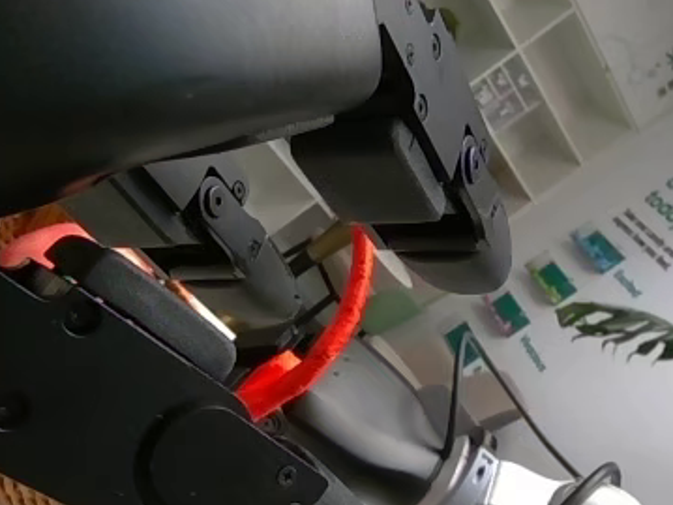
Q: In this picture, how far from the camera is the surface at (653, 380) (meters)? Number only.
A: 2.91
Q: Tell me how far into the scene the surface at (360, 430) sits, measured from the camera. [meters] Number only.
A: 0.33
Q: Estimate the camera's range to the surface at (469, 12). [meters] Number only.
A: 3.90
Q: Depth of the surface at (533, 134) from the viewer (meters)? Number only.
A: 4.13
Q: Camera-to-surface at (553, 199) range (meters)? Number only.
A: 4.02
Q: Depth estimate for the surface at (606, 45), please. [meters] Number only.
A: 3.71
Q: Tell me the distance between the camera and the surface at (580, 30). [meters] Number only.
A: 3.70
